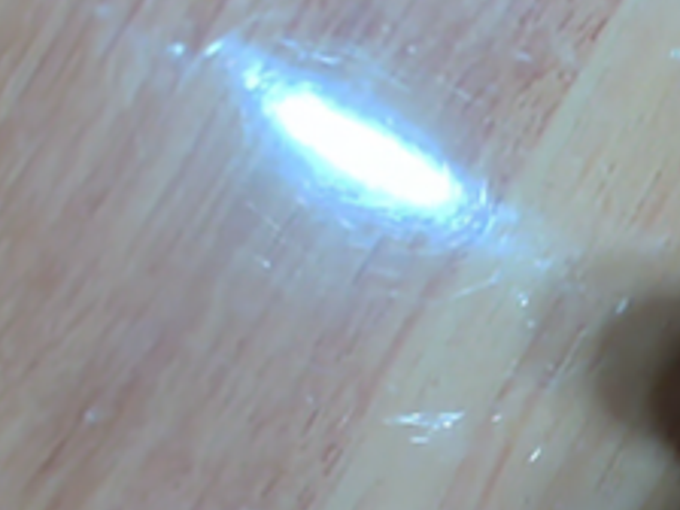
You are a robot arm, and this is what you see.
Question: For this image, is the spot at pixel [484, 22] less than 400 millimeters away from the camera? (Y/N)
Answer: Y

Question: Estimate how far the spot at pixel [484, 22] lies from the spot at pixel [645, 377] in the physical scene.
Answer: Around 67 millimeters, point to point.

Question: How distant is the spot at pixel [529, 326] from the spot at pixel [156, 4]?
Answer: Looks like 84 millimeters.

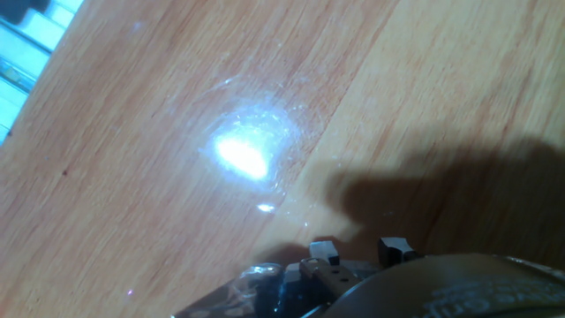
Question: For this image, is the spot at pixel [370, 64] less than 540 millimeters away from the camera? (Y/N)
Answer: Y

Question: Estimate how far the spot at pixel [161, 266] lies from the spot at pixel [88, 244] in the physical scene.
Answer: Around 46 millimeters, point to point.

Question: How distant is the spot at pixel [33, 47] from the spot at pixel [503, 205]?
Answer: Looks like 298 millimeters.

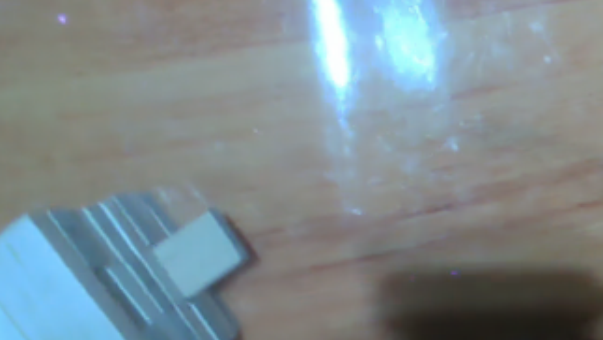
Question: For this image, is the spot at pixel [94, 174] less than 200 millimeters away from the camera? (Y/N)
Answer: N

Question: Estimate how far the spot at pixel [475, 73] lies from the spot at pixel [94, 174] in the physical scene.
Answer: Around 178 millimeters, point to point.

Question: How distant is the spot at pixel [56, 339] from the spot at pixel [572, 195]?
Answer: Looks like 227 millimeters.

